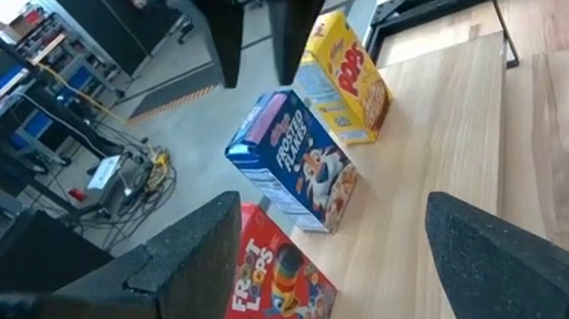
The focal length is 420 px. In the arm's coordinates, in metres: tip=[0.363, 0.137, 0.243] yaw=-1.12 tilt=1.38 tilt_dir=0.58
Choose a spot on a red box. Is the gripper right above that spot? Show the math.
Red box: pixel (274, 300)
Going straight down, the gripper lands: below the picture
Gap right in the picture ≈ -0.116 m
Gap up in the picture ≈ 0.092 m
Picture right, in the arm's axes = (cos(yaw), sin(yaw)) = (cos(-1.12), sin(-1.12)) = (0.436, -0.900)
Picture up, in the arm's axes = (-sin(yaw), cos(yaw)) = (0.900, 0.436)
Move = gap right · picture right + gap up · picture up = -0.116 · (0.436, -0.900) + 0.092 · (0.900, 0.436) = (0.032, 0.145) m
New position = tip + move = (0.363, 0.137) + (0.032, 0.145) = (0.395, 0.282) m
Distance to move = √(0.032² + 0.145²) = 0.148 m
Lined up (within 0.02 m)? 0.148 ≥ 0.02, so no
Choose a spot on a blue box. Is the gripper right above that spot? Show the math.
Blue box: pixel (294, 164)
Going straight down, the gripper lands: below the picture
Gap right in the picture ≈ -0.088 m
Gap up in the picture ≈ 0.203 m
Picture right, in the arm's axes = (cos(yaw), sin(yaw)) = (cos(-1.12), sin(-1.12)) = (0.436, -0.900)
Picture up, in the arm's axes = (-sin(yaw), cos(yaw)) = (0.900, 0.436)
Move = gap right · picture right + gap up · picture up = -0.088 · (0.436, -0.900) + 0.203 · (0.900, 0.436) = (0.144, 0.168) m
New position = tip + move = (0.363, 0.137) + (0.144, 0.168) = (0.507, 0.305) m
Distance to move = √(0.144² + 0.168²) = 0.221 m
Lined up (within 0.02 m)? 0.221 ≥ 0.02, so no
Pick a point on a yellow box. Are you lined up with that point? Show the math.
Yellow box: pixel (345, 82)
Going straight down, the gripper lands: below the picture
Gap right in the picture ≈ -0.029 m
Gap up in the picture ≈ 0.291 m
Picture right, in the arm's axes = (cos(yaw), sin(yaw)) = (cos(-1.12), sin(-1.12)) = (0.436, -0.900)
Picture up, in the arm's axes = (-sin(yaw), cos(yaw)) = (0.900, 0.436)
Move = gap right · picture right + gap up · picture up = -0.029 · (0.436, -0.900) + 0.291 · (0.900, 0.436) = (0.249, 0.153) m
New position = tip + move = (0.363, 0.137) + (0.249, 0.153) = (0.612, 0.290) m
Distance to move = √(0.249² + 0.153²) = 0.292 m
Lined up (within 0.02 m)? 0.292 ≥ 0.02, so no
